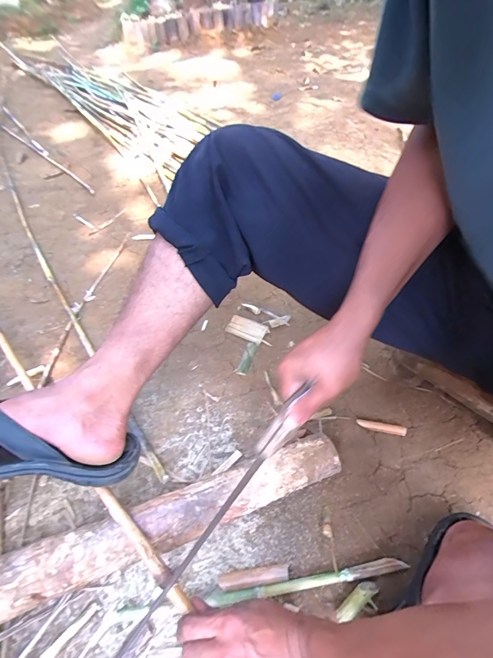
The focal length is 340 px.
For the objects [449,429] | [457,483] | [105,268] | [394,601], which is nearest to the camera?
[394,601]

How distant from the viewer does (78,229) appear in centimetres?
105.6

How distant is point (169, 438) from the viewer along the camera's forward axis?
0.559 m

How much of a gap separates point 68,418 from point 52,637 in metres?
0.253

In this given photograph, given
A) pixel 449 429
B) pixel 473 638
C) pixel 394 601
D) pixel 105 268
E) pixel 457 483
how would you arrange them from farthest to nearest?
pixel 105 268 → pixel 449 429 → pixel 457 483 → pixel 394 601 → pixel 473 638

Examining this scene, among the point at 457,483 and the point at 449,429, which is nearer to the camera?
the point at 457,483

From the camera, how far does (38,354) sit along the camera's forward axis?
0.709m

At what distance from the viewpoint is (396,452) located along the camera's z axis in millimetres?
516

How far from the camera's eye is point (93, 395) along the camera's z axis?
43.1 centimetres

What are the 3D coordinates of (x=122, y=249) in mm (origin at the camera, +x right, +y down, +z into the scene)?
(-353, -226, 958)

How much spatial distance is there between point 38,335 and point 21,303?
0.490 ft

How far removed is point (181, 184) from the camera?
0.459 metres

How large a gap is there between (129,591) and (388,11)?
64.9 cm

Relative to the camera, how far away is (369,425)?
1.772 feet

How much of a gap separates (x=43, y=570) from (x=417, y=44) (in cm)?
64.0

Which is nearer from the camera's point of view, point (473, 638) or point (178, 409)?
point (473, 638)

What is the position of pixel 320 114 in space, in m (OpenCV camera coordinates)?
(0.349, -1.009, 1.586)

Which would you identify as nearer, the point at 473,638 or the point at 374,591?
the point at 473,638

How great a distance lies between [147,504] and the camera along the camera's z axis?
0.438 m

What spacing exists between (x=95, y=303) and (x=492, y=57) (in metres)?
0.802

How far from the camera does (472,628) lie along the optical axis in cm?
18.5

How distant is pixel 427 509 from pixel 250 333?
41.5 centimetres

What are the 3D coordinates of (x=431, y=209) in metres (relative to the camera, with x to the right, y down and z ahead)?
(0.180, -0.116, 0.329)
